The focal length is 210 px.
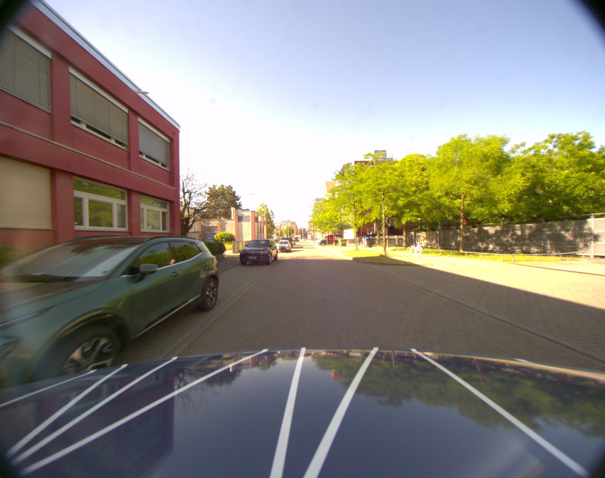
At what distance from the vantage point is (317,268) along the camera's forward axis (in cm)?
1158

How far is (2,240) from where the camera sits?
229 inches

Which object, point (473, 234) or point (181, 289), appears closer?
point (181, 289)

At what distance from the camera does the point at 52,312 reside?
201cm

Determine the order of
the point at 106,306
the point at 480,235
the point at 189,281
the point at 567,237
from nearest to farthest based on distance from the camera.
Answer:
the point at 106,306, the point at 189,281, the point at 567,237, the point at 480,235

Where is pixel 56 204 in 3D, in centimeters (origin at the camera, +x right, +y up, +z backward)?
(-794, 112, -697)

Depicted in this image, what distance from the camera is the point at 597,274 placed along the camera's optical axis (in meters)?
7.72

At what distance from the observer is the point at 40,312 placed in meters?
2.00

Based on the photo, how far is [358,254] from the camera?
1756cm

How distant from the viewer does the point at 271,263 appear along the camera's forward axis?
43.6ft

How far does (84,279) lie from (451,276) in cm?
1027

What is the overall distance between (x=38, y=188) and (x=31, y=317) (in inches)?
309

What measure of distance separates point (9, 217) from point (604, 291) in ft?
53.8

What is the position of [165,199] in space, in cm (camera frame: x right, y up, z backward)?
(-775, 222, -1217)

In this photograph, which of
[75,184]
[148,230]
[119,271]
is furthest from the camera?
[148,230]

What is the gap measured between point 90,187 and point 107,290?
873 centimetres

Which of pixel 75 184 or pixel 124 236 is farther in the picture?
pixel 124 236

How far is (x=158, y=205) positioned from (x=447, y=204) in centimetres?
1845

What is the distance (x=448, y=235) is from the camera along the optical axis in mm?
23913

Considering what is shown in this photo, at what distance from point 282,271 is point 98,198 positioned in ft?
30.5

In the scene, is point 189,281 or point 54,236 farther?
point 54,236

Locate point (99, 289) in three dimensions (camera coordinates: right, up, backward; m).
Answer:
(-2.32, -0.58, -2.47)

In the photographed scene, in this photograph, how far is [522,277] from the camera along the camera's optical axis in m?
7.67
